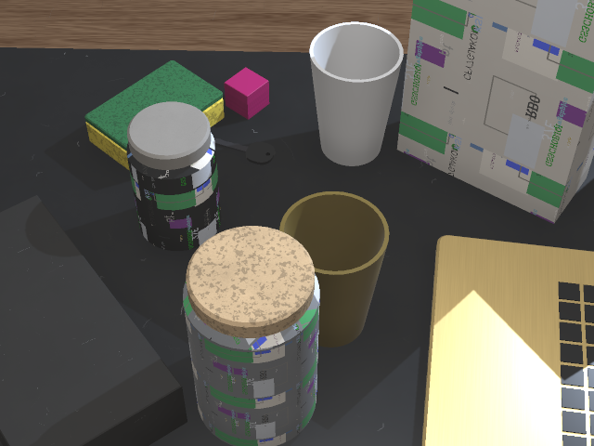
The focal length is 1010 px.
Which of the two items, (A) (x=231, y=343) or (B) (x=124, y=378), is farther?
(B) (x=124, y=378)

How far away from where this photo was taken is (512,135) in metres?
0.79

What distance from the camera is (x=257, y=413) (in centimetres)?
65.0

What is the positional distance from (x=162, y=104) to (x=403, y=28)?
1628 millimetres

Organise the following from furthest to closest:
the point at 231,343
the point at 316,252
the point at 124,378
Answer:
1. the point at 316,252
2. the point at 124,378
3. the point at 231,343

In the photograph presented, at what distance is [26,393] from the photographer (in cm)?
66.6

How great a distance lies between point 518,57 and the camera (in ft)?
2.42

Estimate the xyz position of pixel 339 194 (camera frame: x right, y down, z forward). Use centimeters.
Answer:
(3.0, -2.0, 71.1)

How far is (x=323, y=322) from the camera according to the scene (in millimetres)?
719

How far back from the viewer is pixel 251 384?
0.62 metres

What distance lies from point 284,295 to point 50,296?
0.21m

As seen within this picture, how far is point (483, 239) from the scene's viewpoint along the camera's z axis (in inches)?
31.57

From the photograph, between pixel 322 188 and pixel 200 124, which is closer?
pixel 200 124

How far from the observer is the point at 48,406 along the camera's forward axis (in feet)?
2.16

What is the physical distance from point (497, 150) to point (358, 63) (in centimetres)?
14.2

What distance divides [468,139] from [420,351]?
18.8 cm

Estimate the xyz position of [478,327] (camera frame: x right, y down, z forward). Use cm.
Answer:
(13.4, 7.7, 74.5)
